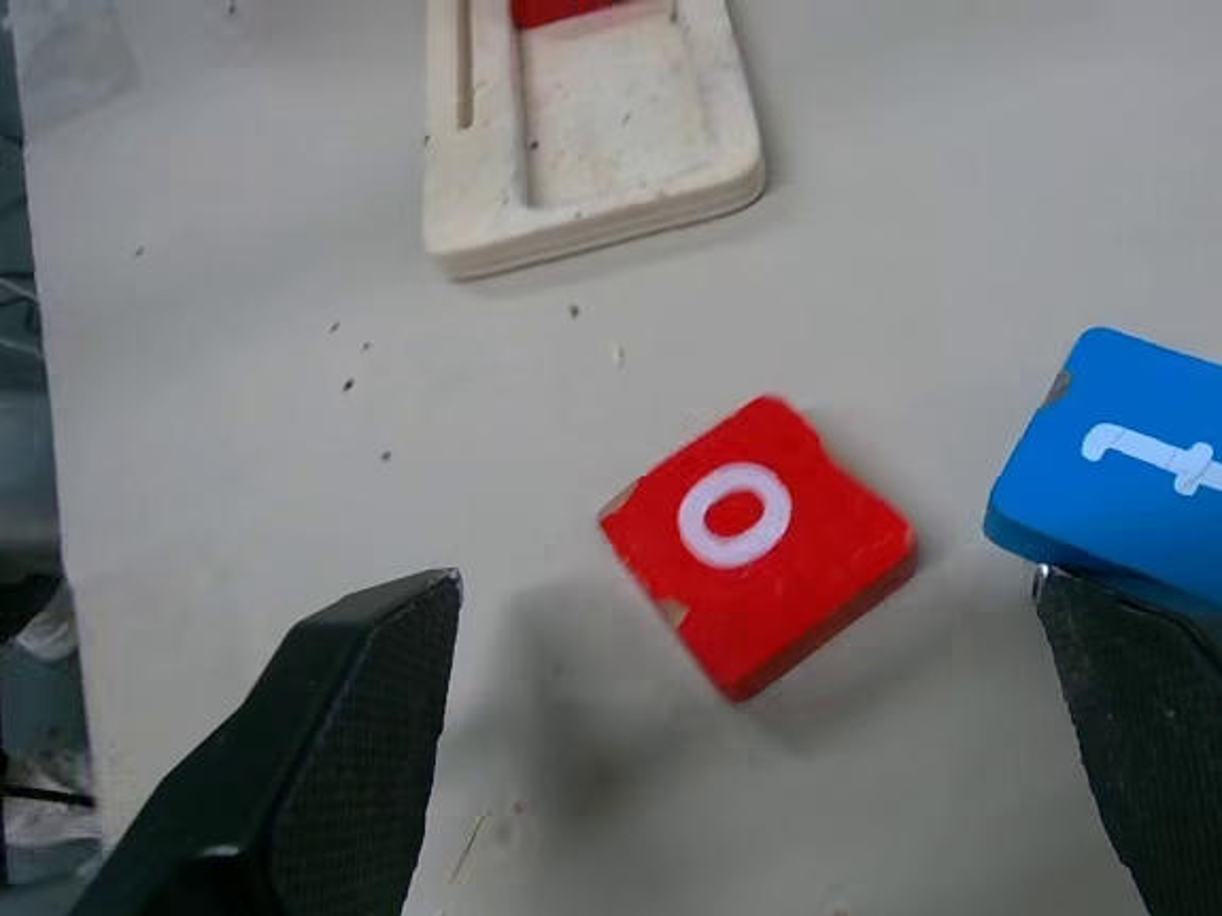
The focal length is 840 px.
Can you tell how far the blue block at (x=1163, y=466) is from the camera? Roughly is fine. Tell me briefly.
Close to 0.10 metres.
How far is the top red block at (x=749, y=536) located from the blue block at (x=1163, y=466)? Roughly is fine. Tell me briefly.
approx 0.05 metres
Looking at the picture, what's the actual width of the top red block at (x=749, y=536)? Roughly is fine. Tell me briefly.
0.03 metres
